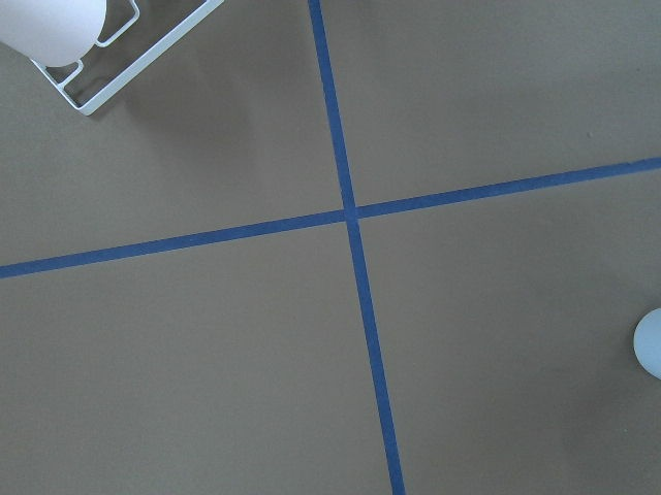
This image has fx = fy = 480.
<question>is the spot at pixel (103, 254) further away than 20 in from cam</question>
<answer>no</answer>
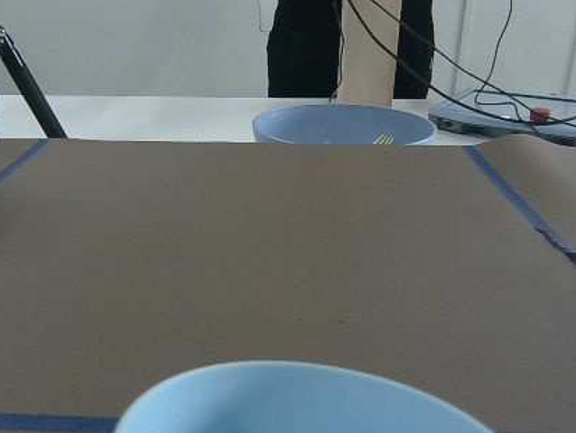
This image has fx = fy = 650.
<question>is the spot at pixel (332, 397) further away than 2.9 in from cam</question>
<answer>yes</answer>
